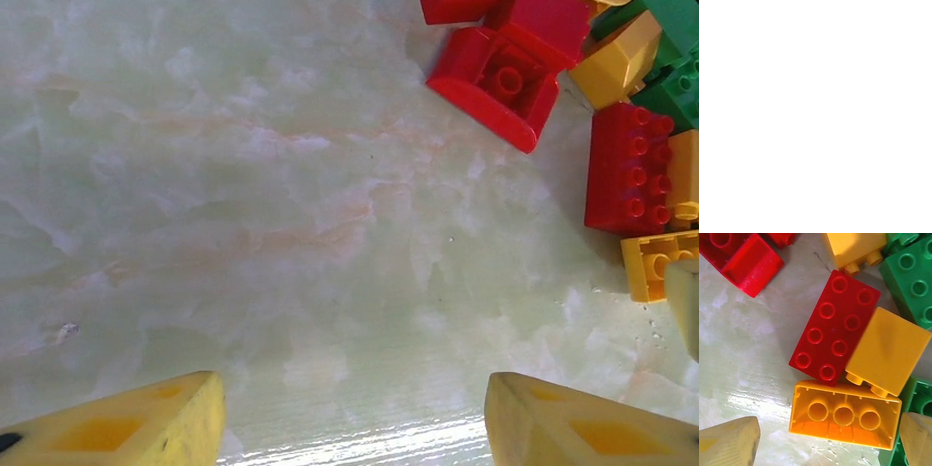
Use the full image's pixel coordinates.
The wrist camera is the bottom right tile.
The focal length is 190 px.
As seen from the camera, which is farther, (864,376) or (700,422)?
(700,422)

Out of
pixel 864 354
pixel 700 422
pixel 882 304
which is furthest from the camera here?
pixel 700 422

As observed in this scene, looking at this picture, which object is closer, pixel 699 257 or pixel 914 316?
pixel 914 316

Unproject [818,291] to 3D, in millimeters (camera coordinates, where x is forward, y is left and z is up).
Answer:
(130, -2, 40)

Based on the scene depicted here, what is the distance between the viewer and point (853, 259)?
0.364ft

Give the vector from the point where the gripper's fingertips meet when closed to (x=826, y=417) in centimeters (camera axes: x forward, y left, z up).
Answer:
(2.1, 0.0, -0.4)

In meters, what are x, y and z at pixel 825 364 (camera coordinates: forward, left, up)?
(0.111, -0.006, -0.009)

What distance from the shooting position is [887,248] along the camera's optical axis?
108mm

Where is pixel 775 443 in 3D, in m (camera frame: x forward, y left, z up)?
(0.143, 0.030, -0.071)

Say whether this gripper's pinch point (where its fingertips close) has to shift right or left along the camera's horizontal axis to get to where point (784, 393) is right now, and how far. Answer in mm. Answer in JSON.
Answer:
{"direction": "left", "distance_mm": 30}

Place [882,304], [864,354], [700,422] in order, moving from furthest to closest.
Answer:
[700,422] > [882,304] > [864,354]

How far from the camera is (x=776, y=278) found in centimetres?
13.3

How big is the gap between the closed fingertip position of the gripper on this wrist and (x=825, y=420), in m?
0.027

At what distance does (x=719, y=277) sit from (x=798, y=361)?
86mm

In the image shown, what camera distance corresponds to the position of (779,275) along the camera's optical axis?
132 millimetres

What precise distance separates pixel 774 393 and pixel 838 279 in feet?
0.296

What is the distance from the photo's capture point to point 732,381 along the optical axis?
143mm

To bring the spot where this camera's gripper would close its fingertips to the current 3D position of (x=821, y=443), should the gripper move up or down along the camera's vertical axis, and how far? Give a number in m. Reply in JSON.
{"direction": "down", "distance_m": 0.033}

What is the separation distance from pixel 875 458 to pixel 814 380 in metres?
0.075

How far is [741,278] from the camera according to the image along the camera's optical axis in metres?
0.116

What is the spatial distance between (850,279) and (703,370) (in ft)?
0.406

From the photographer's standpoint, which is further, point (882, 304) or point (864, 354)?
point (882, 304)

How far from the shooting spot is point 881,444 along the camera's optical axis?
0.113 meters

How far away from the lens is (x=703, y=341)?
0.469ft

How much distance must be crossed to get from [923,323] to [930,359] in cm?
3.4

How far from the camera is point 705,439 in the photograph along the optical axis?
0.240 feet

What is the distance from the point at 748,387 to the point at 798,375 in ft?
0.127
